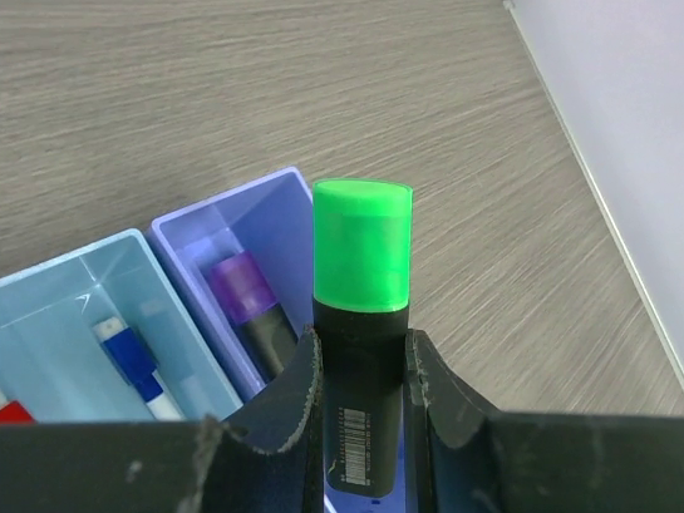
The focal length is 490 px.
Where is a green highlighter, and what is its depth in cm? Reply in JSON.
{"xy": [362, 216], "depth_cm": 11.9}
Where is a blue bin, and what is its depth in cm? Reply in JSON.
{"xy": [261, 217], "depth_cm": 24.8}
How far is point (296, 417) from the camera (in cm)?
8.1
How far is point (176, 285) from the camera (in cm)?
18.4
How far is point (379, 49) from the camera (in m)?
0.38
